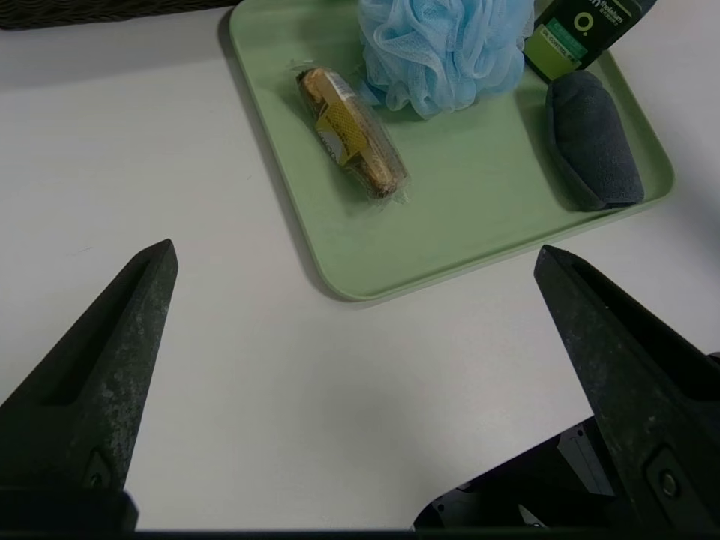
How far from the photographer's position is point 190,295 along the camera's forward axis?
31.7 cm

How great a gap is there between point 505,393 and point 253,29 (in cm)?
35.3

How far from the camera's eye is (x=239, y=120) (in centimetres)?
36.8

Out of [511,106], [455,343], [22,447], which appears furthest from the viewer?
[511,106]

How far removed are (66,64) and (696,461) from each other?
1.349ft

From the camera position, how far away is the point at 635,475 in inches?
3.44

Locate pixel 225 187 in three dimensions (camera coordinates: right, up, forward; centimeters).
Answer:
(-9.9, 6.1, 34.8)

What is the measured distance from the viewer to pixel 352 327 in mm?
349

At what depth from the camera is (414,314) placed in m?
0.369

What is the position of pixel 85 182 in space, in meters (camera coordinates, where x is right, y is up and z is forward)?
(-0.188, 0.060, 0.315)

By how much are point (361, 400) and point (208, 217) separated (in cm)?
16.8

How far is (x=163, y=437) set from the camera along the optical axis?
0.286 m

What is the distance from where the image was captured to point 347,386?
0.335 meters

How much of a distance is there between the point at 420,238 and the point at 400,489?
0.184m

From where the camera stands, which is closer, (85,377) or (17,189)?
(85,377)

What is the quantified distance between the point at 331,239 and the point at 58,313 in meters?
0.190

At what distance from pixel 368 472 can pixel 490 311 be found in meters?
0.156

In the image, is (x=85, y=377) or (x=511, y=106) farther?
(x=511, y=106)

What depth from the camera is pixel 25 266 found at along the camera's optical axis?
287 millimetres

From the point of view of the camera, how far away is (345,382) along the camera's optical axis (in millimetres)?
336

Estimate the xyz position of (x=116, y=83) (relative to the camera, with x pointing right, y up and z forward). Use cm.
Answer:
(-18.1, 13.9, 34.3)

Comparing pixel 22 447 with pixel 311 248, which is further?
pixel 311 248

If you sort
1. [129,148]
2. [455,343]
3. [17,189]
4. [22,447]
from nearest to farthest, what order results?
[22,447], [17,189], [129,148], [455,343]
